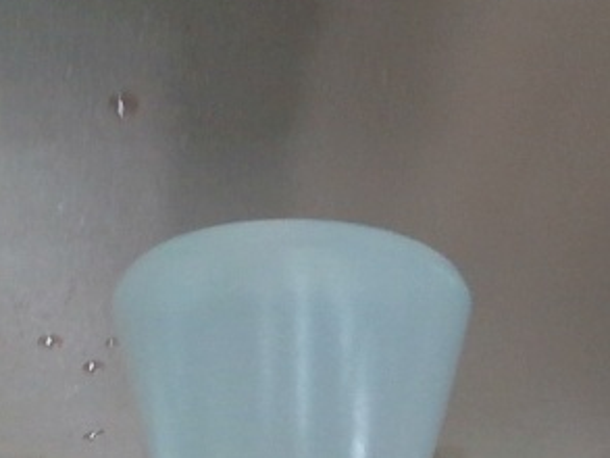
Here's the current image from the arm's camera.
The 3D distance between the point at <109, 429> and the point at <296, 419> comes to 37.2 cm.
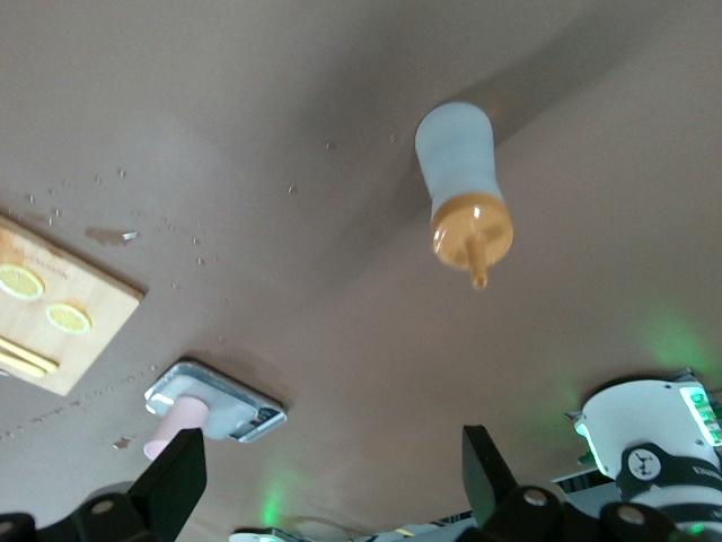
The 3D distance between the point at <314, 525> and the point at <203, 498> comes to 29.8 cm.
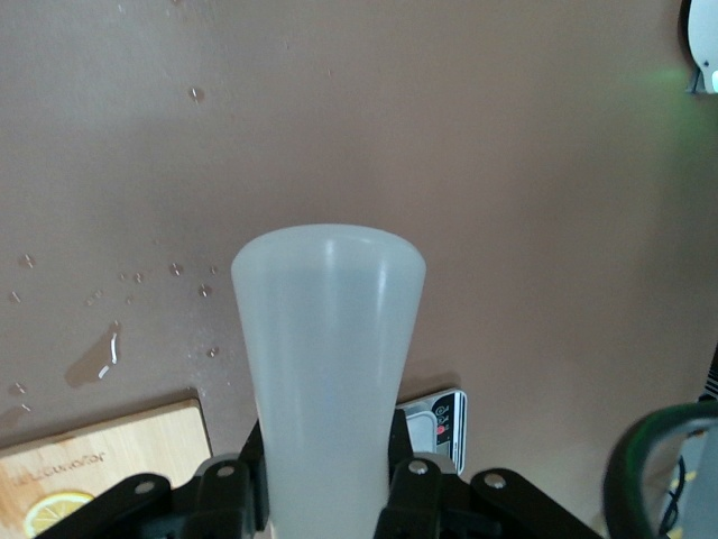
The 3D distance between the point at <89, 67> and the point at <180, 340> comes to 22.9 cm.
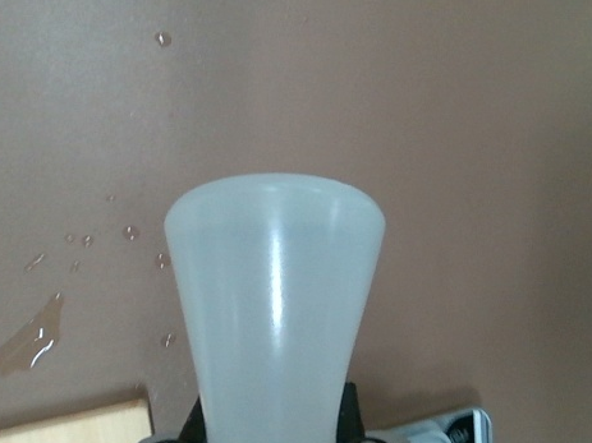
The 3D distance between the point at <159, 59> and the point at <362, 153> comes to 17.5 cm.
